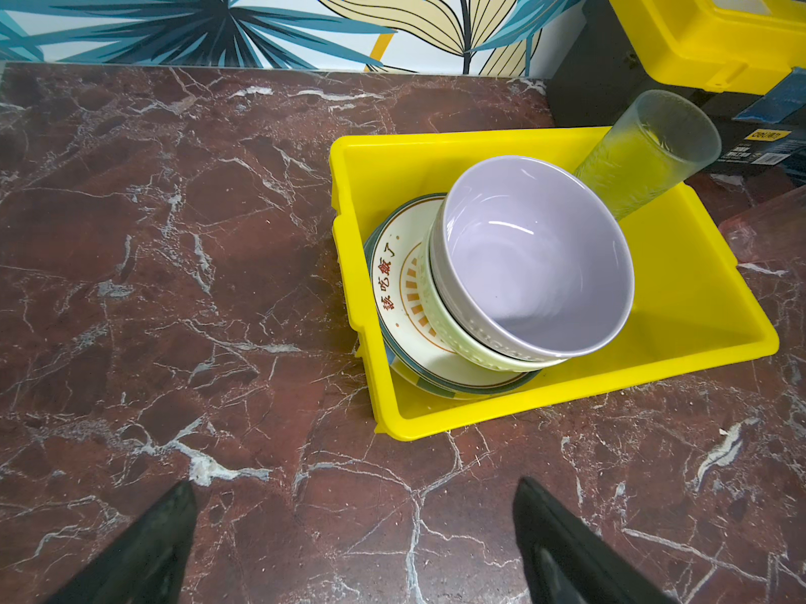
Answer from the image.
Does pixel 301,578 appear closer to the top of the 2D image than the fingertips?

no

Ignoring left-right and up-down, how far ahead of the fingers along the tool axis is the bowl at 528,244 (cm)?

about 23.6 cm

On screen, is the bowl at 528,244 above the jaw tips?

yes

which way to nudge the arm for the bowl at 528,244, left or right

right

